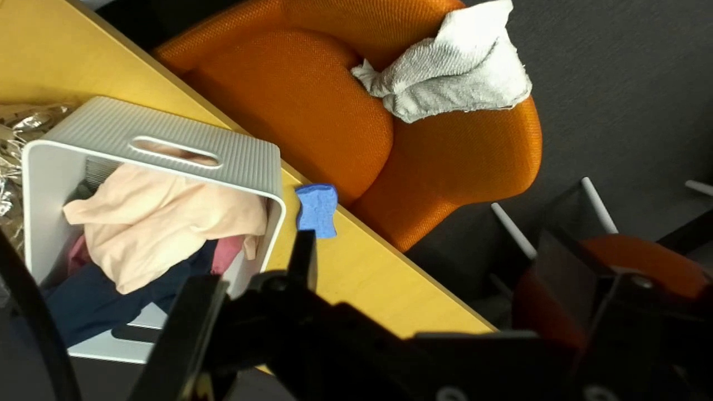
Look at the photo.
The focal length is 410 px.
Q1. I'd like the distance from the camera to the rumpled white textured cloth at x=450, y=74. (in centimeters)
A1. It's 60.5 cm away.

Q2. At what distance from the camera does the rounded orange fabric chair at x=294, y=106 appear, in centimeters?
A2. About 91.4 cm from the camera.

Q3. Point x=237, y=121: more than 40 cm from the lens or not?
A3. Yes.

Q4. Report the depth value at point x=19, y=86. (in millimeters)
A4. It's roughly 530 mm from the lens.

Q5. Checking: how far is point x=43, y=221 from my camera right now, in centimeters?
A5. 51.3 cm from the camera.

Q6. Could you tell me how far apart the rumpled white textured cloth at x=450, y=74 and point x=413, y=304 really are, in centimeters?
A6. The distance is about 52.4 cm.

